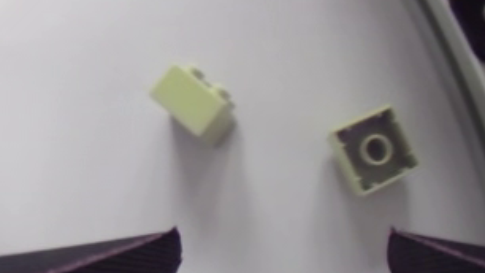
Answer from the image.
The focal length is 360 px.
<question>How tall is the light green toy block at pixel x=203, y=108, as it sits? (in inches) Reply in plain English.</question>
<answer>It stands 1.3 inches high.</answer>
